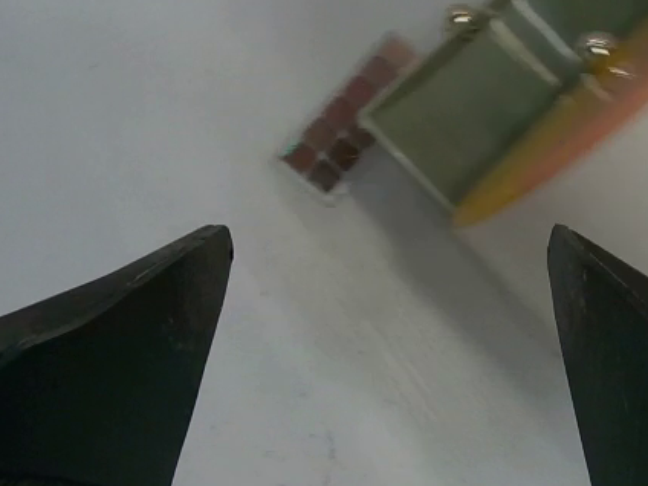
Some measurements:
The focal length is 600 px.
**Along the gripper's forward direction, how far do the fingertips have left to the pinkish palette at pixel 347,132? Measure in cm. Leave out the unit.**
18.9

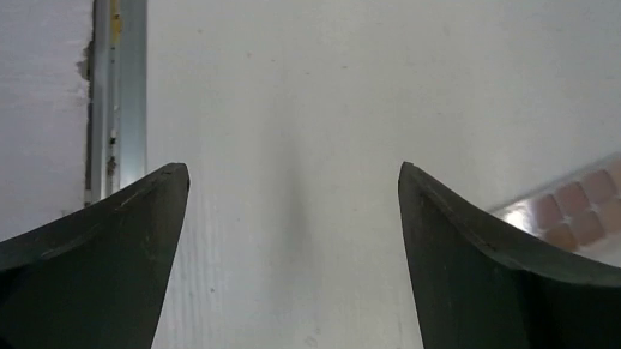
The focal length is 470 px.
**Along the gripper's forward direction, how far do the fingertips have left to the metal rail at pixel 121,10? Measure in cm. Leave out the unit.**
19.0

